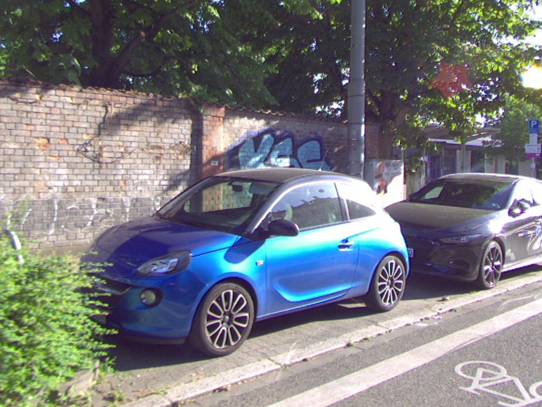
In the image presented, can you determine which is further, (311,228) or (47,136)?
(47,136)

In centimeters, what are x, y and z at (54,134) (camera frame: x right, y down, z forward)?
(-289, -88, 703)

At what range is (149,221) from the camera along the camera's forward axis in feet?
16.4

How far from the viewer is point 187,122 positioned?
864cm

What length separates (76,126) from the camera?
728 cm

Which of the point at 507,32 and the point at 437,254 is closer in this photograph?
the point at 437,254

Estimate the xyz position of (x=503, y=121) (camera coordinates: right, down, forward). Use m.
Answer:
(22.12, -7.63, 54.47)

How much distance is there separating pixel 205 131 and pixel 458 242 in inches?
162

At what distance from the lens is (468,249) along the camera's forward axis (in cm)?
726

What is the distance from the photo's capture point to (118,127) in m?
7.73

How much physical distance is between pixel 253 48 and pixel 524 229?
5.25m

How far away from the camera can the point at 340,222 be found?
18.3 feet

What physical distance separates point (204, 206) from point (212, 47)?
17.5 feet

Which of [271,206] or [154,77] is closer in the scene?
[271,206]

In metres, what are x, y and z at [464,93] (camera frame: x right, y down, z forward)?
(5.20, -2.89, 15.22)

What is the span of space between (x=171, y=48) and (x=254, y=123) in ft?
6.73

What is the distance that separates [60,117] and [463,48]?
8803 mm

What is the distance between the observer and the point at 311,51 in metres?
12.7

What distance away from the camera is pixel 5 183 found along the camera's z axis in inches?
261

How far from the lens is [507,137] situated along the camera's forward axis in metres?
56.1

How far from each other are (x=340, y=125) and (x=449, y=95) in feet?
17.4

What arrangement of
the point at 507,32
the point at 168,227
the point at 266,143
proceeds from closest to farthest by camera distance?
the point at 168,227
the point at 266,143
the point at 507,32

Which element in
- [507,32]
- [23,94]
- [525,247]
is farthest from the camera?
[507,32]
